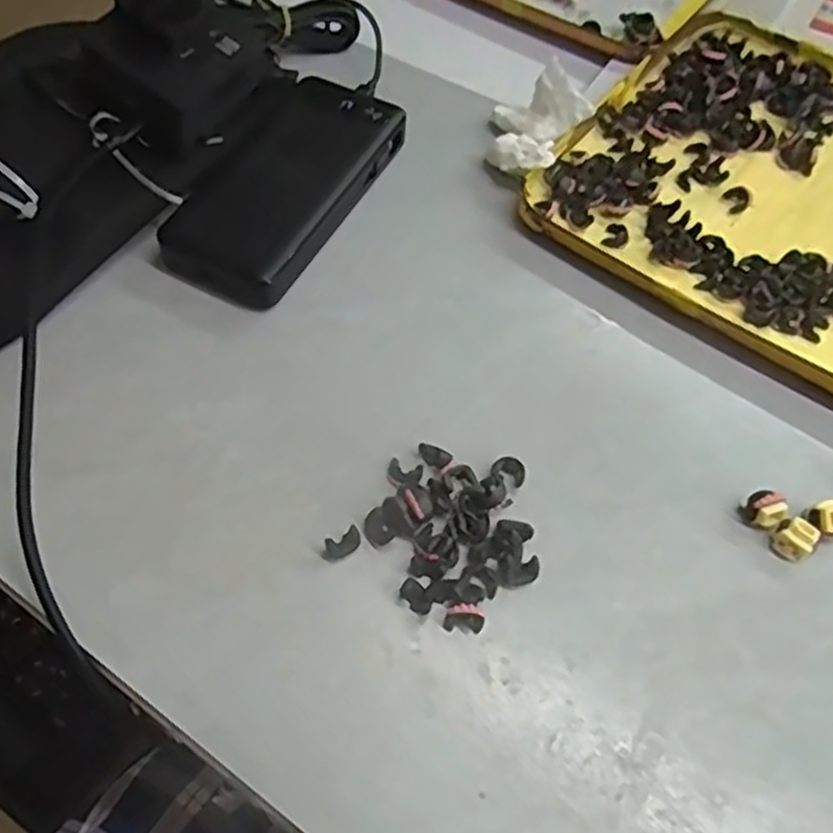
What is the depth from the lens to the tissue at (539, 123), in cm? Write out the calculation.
Edge pixels: (489, 163), (577, 88)
Real size parallel to the image plane: about 6.8 cm
Size in the image = sqrt((577 - 489)^2 + (163 - 88)^2) = 116 px
Focal length: about 740 px
Distance = focal length * real size / size in the image = 740 * 6.8 / 116 = 43.4 cm
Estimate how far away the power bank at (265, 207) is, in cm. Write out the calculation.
Edge pixels: (359, 90), (201, 287)
Real size parallel to the image plane: about 14.4 cm
Size in the image = sqrt((359 - 201)^2 + (287 - 90)^2) = 253 px
Distance = focal length * real size / size in the image = 740 * 14.4 / 253 = 42.1 cm
